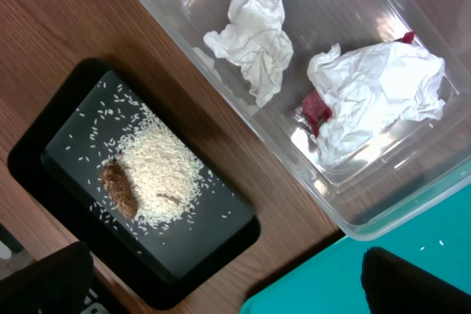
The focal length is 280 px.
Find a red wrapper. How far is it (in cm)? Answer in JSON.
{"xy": [315, 109], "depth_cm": 27.6}
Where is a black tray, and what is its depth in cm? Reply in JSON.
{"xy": [36, 153], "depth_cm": 35.8}
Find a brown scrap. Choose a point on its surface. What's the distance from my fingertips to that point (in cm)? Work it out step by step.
Where the fingertips would meet: pixel (226, 258), depth ≈ 9.5 cm
Brown scrap: pixel (120, 192), depth ≈ 34.4 cm
Forward = object depth - fingertip depth = 34.4 - 9.5 = 24.9 cm
Right of the fingertips ≈ -13.1 cm
Down from the fingertips ≈ 0.8 cm
Distance = √(forward² + right² + down²) = √(24.9² + (-13.1)² + 0.8²) = 28.1 cm
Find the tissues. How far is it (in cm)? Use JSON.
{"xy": [249, 43], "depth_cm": 28.2}
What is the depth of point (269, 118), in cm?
31.8
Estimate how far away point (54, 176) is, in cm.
36.8
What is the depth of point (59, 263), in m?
0.08
